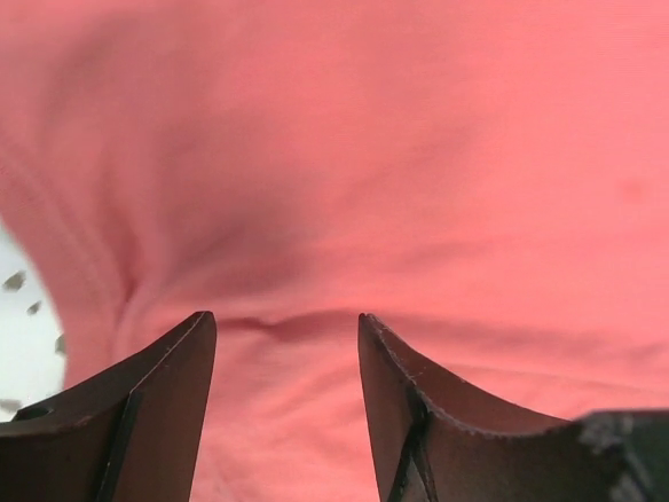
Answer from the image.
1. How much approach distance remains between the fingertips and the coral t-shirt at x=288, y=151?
About 5.5cm.
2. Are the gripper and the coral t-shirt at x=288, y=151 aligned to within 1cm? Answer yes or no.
No.
